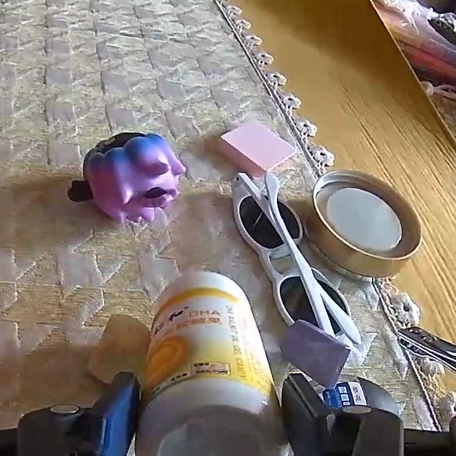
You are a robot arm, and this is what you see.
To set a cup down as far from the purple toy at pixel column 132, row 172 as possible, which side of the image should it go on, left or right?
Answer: right
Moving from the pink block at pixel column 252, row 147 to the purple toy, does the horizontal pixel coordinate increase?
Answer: no
